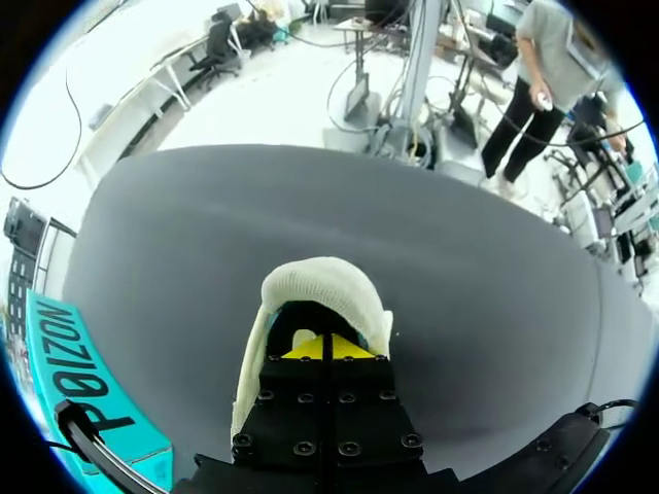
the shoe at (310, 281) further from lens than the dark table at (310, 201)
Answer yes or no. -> no
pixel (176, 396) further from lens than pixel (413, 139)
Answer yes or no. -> no
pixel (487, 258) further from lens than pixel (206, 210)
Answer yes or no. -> no
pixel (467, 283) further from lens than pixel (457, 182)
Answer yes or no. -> no
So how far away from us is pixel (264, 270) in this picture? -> ~20.0 cm
